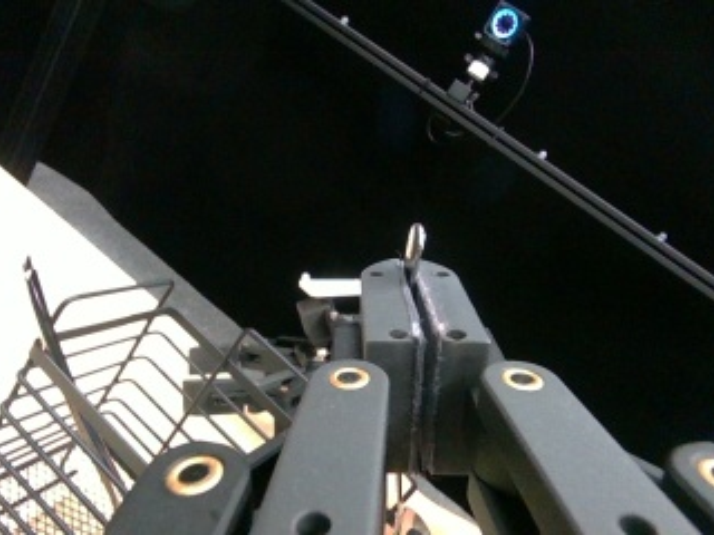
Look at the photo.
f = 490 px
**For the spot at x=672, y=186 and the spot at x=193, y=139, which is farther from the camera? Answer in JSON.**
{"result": "spot at x=193, y=139"}

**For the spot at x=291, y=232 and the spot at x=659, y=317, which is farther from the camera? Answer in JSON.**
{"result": "spot at x=291, y=232"}

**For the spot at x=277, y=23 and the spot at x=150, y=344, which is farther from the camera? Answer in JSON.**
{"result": "spot at x=277, y=23"}

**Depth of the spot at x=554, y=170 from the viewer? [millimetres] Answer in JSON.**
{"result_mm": 1014}

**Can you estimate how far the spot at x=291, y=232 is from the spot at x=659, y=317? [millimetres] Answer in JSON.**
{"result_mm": 896}

